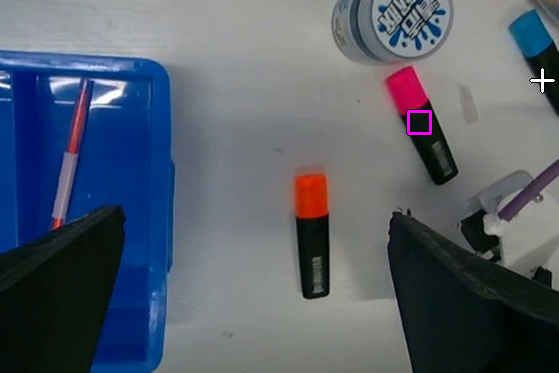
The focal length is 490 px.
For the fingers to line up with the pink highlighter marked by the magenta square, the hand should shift 12.5 cm to the right.
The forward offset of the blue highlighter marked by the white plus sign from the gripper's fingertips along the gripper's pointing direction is 25.3 cm.
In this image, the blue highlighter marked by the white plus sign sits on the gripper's right.
